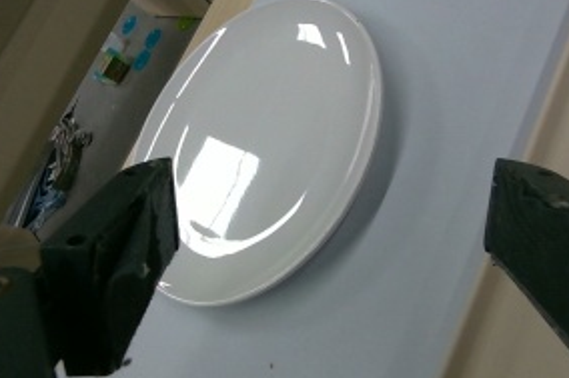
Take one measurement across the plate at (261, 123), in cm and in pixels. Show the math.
True size ≈ 19.9 cm
Edge pixels: (179, 299), (328, 2)
Apparent size = √((328 - 179)² + (299 - 2)²) = 332 px
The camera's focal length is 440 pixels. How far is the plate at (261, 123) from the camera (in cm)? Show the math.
Distance = focal length · true size / apparent size = 440 · 19.9 / 332 = 26.4 cm
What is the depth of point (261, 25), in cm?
30.8
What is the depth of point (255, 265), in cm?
23.4
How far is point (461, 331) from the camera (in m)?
0.163
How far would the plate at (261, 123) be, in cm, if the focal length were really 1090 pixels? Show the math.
Distance = focal length · true size / apparent size = 1090 · 19.9 / 332 = 65.3 cm
